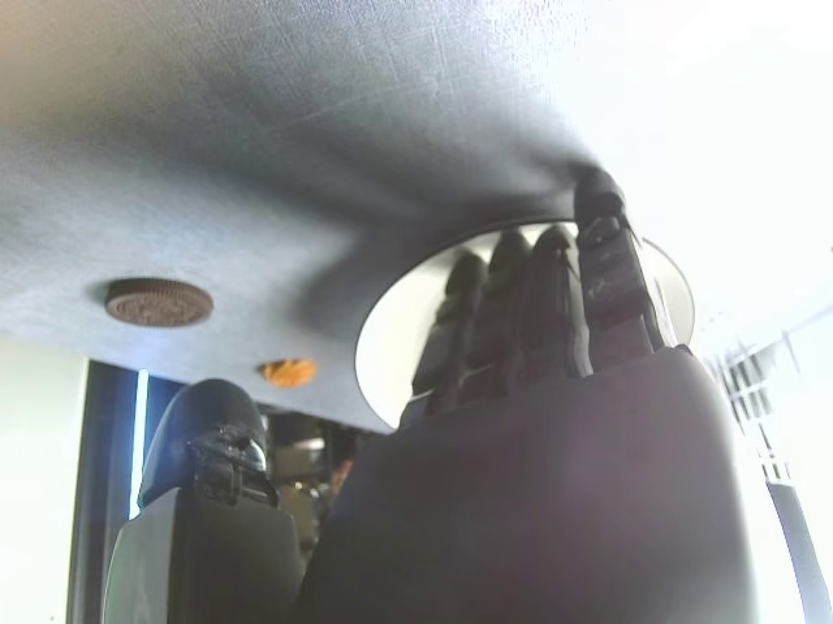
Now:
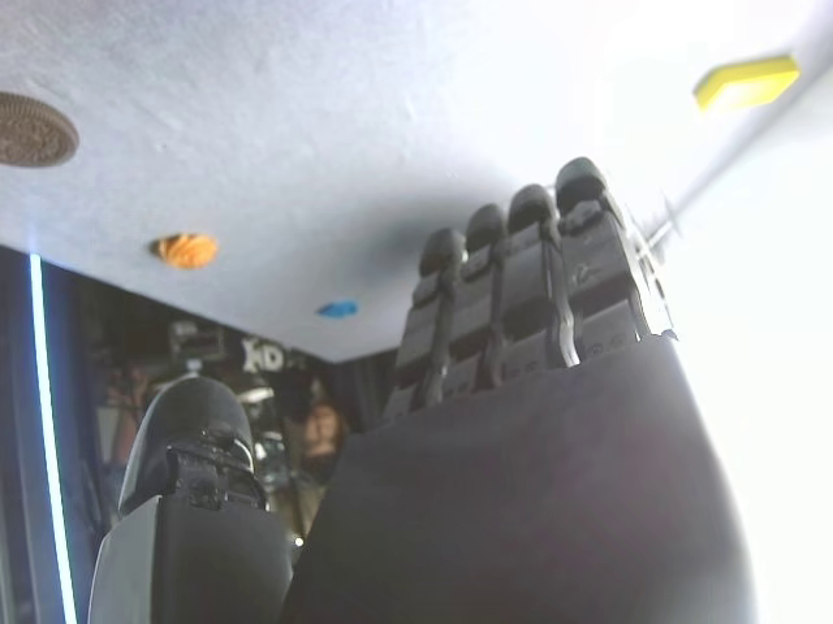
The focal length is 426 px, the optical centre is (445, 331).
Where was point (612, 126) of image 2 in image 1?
[739, 286]
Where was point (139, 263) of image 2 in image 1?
[244, 378]
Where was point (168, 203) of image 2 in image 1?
[281, 341]
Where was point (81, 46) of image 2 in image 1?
[230, 248]
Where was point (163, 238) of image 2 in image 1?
[269, 362]
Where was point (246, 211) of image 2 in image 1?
[350, 345]
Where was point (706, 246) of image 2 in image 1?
[830, 389]
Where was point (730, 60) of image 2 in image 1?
out of view
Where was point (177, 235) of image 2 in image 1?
[282, 361]
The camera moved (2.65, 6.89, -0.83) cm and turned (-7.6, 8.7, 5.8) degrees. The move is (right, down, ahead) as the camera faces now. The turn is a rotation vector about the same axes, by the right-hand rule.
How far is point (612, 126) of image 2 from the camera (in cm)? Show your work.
In image 1: (739, 286)
Lens distortion: small
Corrected for the turn = (739, 286) rotated by (7.6, -8.7, -5.8) degrees = (650, 209)
Disparity in y = 209 − 126 = 83 px
Pixels from centre = 209 − 331 = -122 px
Depth = (focal length × move down − pixels from centre × move ahead) ÷ disparity = (426 × 6.89 − (-122) × (-0.83)) ÷ 83 = (2935.14 − 101.26) ÷ 83 = 2833.88 ÷ 83 = 34.1 cm
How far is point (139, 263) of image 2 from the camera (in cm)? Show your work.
In image 1: (244, 378)
Lens distortion: small
Corrected for the turn = (244, 378) rotated by (7.6, -8.7, -5.8) degrees = (164, 348)
Disparity in y = 348 − 263 = 85 px
Pixels from centre = 348 − 331 = 17 px
Depth = (focal length × move down − pixels from centre × move ahead) ÷ disparity = (426 × 6.89 − 17 × (-0.83)) ÷ 85 = (2935.14 − (-14.11)) ÷ 85 = 2949.25 ÷ 85 = 34.7 cm
